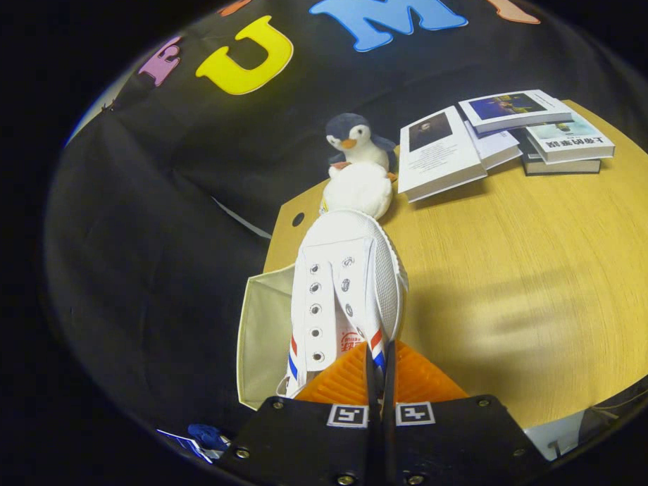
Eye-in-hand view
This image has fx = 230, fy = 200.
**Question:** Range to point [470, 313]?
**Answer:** Point [470, 313] sits about 0.269m away.

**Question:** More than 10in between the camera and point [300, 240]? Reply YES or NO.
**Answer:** YES

